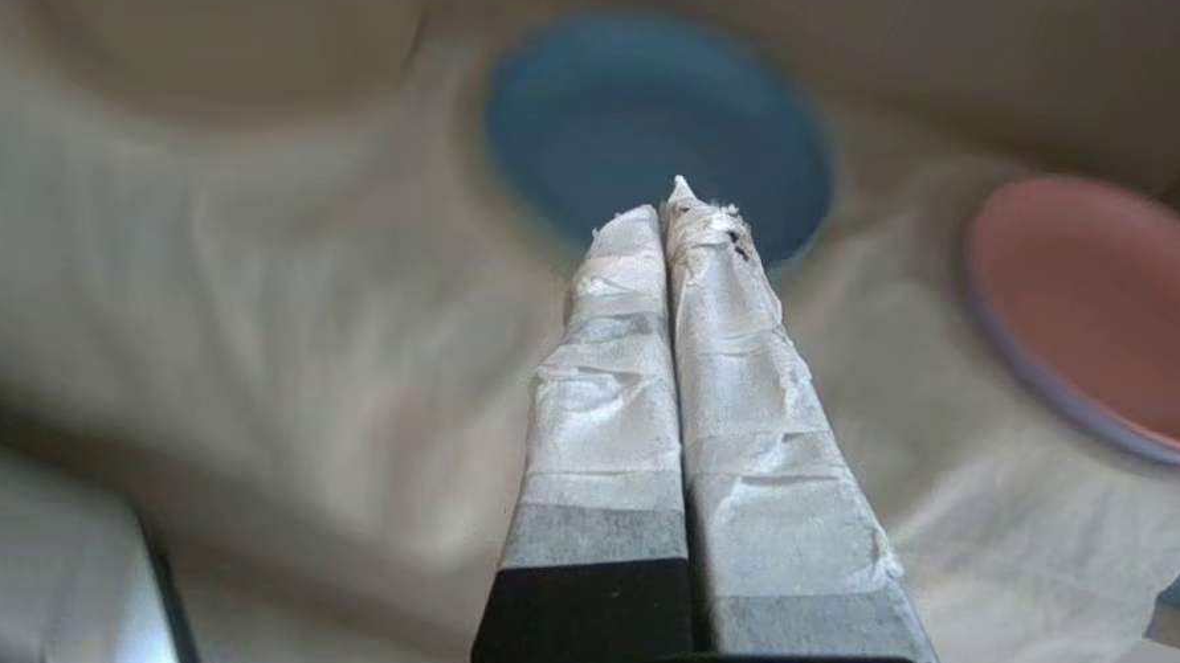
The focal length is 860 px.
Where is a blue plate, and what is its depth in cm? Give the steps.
Pixel: (640, 99)
Endpoints: (486, 113), (827, 156)
Apparent size = √((827 − 486)² + (156 − 113)²) = 344 px
Actual size ≈ 19.0 cm
Depth = focal length × actual size / apparent size = 860 × 19.0 / 344 = 47.5 cm
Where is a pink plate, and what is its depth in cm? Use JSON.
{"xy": [1147, 324], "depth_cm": 48.9}
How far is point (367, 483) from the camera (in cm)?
47.8
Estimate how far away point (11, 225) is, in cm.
40.6
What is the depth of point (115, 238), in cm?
40.6
